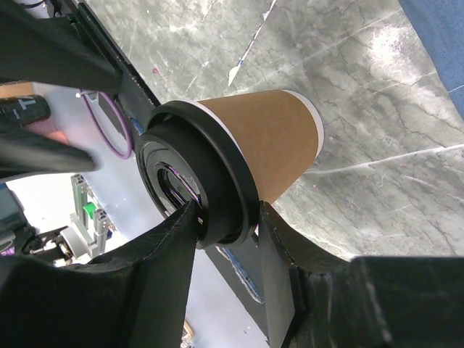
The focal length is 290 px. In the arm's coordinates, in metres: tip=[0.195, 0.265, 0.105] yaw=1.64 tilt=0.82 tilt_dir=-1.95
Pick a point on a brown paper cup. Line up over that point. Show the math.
Brown paper cup: at (274, 126)
Spot straight below the gripper: (311, 155)
Offset right in the image ≈ -0.004 m
Offset up in the image ≈ 0.032 m
Image right, in the arm's axes = (cos(yaw), sin(yaw)) = (cos(1.64), sin(1.64)) = (-0.069, 0.998)
Image up, in the arm's axes = (-sin(yaw), cos(yaw)) = (-0.998, -0.069)
Move = offset right × image right + offset up × image up = -0.004 × (-0.069, 0.998) + 0.032 × (-0.998, -0.069) = (-0.032, -0.006) m
New position = tip + move = (0.195, 0.265) + (-0.032, -0.006) = (0.163, 0.259) m
Length of the move = √((-0.032)² + (-0.006)²) = 0.033 m
Lined up to begin with (within 0.02 m)? 0.033 ≥ 0.02, so no
